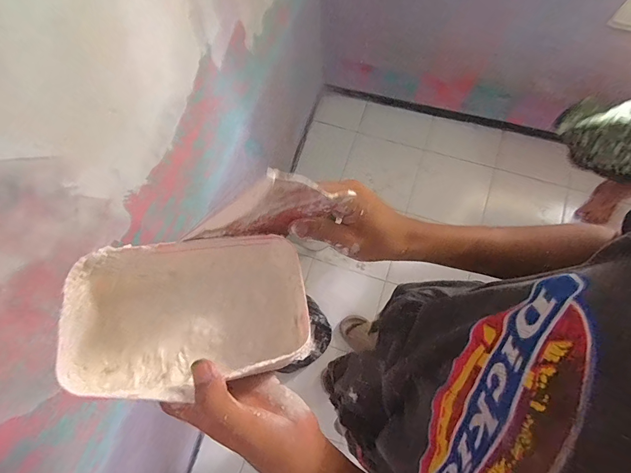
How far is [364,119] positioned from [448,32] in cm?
45.1

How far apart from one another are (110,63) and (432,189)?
4.692 feet

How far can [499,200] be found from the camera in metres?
1.65

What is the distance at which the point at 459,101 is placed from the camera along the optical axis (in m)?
1.60

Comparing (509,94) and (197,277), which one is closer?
(197,277)

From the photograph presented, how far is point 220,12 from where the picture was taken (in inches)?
25.22

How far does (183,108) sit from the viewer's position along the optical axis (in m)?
0.62

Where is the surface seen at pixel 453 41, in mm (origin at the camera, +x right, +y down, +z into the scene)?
(524, -739, 1387)

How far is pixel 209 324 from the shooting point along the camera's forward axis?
34.2 centimetres

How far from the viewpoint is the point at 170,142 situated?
61.0 centimetres

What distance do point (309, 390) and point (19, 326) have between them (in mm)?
1026

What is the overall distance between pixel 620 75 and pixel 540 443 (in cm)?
167.5

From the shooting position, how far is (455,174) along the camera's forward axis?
1643 mm

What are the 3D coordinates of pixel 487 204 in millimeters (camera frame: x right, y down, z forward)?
(779, -145, 1660)

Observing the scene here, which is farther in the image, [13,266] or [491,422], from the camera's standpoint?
[13,266]

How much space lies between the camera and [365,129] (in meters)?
1.61

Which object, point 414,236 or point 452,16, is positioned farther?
point 452,16

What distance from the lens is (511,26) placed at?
1302 mm

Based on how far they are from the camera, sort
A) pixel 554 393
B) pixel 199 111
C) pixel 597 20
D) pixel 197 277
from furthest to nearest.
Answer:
pixel 597 20 → pixel 199 111 → pixel 197 277 → pixel 554 393

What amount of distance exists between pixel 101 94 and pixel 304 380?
1133mm

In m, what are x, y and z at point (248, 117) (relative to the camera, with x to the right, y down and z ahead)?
(-0.169, -0.300, 0.920)

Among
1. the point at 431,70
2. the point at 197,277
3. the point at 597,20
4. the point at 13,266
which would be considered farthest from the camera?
the point at 431,70

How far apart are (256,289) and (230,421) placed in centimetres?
12.4
